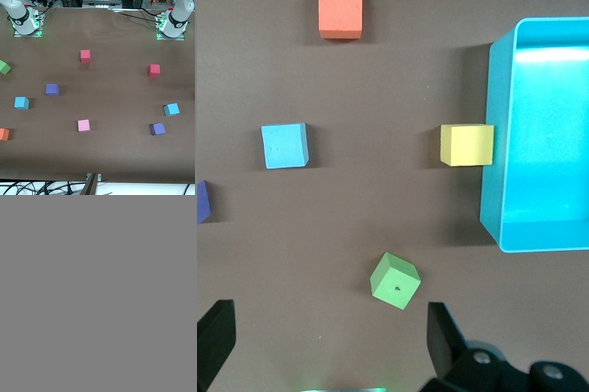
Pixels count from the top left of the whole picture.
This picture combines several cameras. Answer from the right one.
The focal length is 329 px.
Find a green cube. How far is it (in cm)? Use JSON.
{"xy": [395, 280], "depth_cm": 53.8}
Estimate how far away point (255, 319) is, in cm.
61.9
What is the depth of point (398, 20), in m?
0.500
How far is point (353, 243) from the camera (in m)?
0.587
